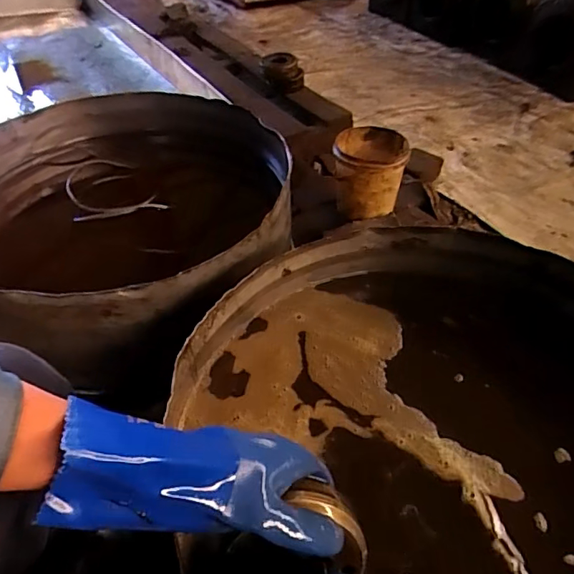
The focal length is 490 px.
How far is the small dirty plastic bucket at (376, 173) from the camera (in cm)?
105.0
